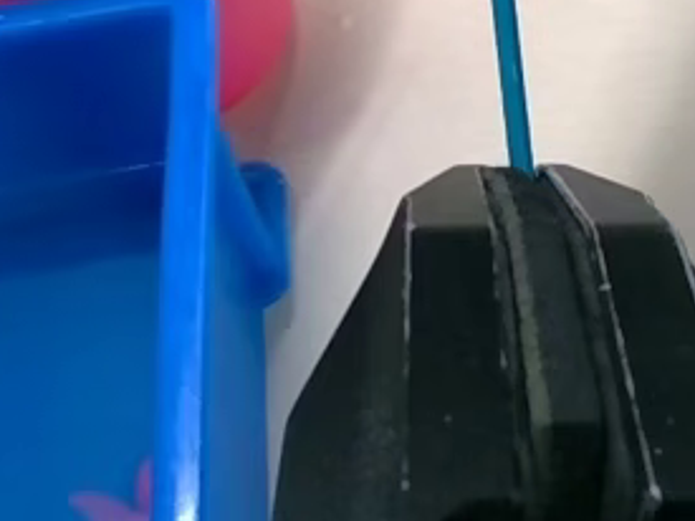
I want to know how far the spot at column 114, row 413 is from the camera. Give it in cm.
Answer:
25.0 cm
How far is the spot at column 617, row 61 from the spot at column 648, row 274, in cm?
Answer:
24.2 cm
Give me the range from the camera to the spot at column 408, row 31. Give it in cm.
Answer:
31.0 cm
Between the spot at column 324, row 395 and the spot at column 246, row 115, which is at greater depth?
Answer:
the spot at column 246, row 115
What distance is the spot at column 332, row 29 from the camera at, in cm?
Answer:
31.6 cm
